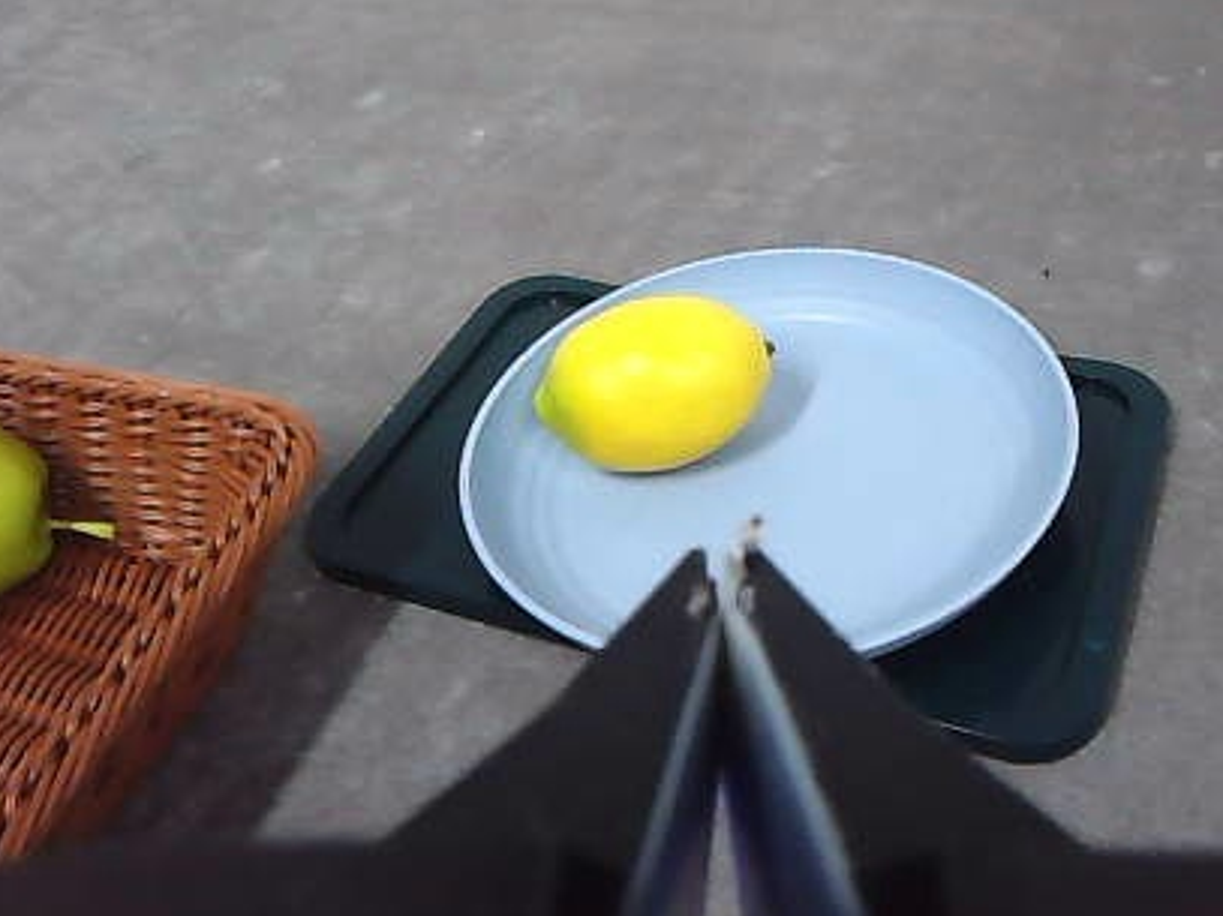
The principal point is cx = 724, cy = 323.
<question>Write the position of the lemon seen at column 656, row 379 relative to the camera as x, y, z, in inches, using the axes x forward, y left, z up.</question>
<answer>(17.0, 0.8, -0.7)</answer>
